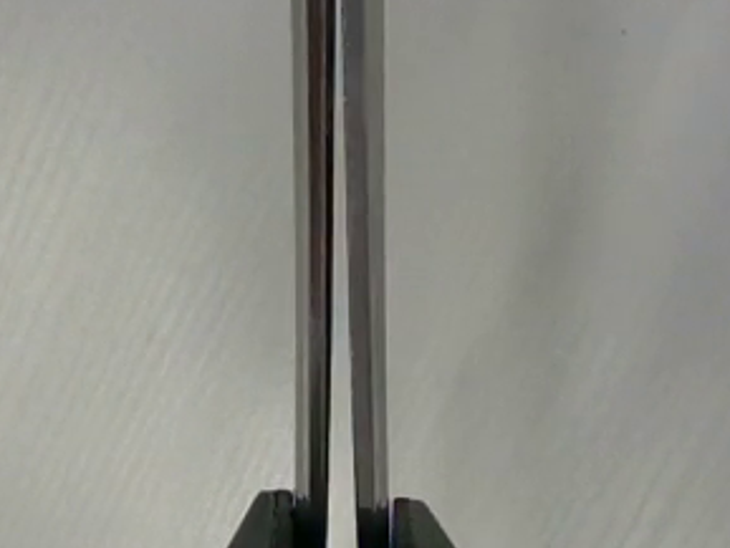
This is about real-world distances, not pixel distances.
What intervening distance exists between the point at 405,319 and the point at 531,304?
0.093 feet

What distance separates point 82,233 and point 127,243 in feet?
0.034

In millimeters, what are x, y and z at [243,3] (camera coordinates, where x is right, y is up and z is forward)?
(-25, 56, 214)

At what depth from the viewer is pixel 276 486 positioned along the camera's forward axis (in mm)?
230

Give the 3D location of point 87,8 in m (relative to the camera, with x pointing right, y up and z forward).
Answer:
(-0.059, 0.056, 0.216)

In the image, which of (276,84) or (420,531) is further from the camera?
(276,84)

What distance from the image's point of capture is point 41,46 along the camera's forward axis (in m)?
0.217

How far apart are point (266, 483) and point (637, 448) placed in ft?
0.286

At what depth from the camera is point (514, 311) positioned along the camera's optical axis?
22.2cm

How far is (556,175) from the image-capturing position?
218mm

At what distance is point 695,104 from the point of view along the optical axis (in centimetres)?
21.5

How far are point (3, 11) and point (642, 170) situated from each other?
0.141 metres

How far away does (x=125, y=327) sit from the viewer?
8.89 inches

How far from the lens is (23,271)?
0.225 meters

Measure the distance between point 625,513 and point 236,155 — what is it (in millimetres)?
122

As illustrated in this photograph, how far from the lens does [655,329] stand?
22.2 centimetres

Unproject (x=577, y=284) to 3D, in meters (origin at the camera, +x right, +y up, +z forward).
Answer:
(0.047, -0.003, 0.221)

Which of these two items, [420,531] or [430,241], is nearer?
[420,531]

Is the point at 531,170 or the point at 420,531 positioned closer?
the point at 420,531

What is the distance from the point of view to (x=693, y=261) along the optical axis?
0.220 m

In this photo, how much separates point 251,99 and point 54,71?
0.141 ft
